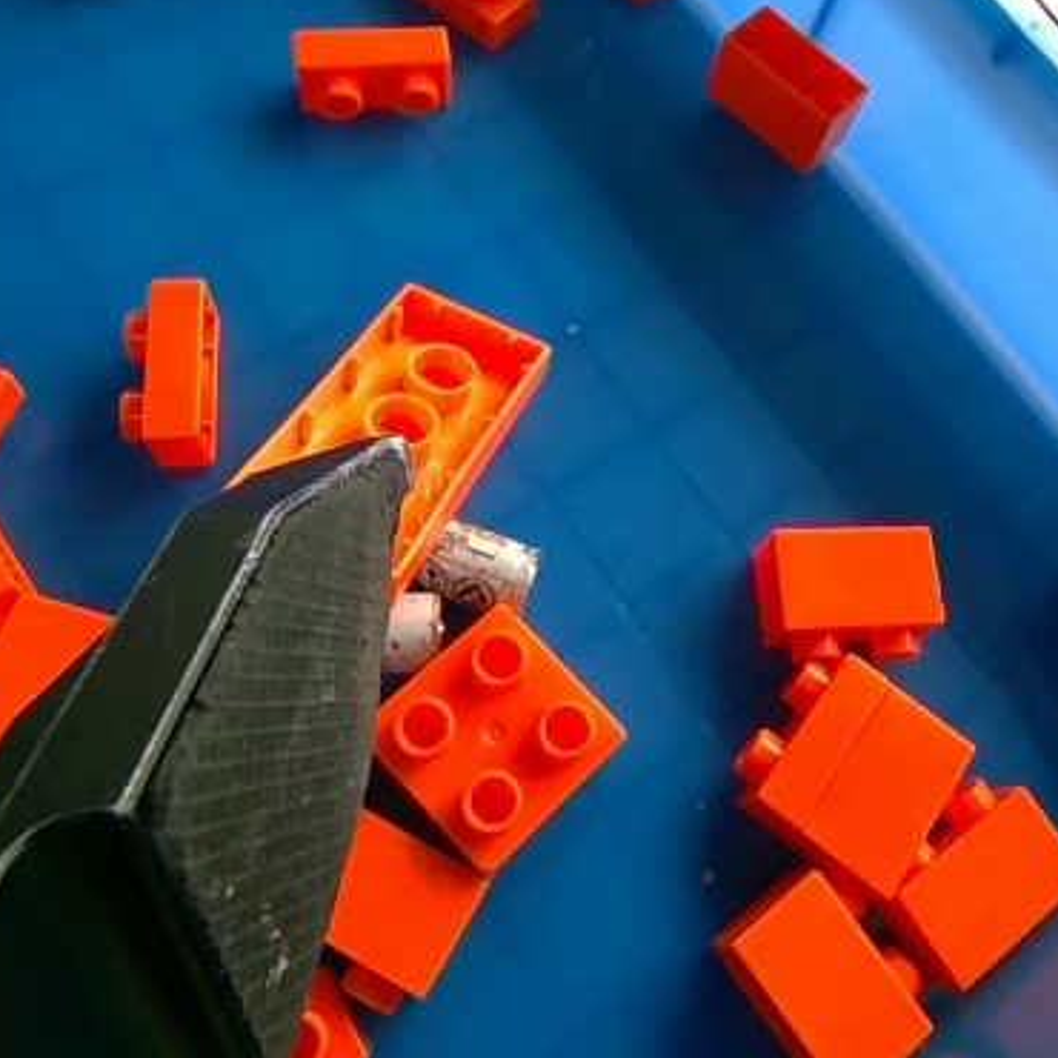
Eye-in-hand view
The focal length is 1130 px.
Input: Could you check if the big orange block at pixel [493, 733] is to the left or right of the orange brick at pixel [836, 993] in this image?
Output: Left.
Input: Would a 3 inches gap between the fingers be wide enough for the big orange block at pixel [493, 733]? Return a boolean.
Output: True
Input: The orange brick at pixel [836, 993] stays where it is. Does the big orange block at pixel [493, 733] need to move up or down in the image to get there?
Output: Down.
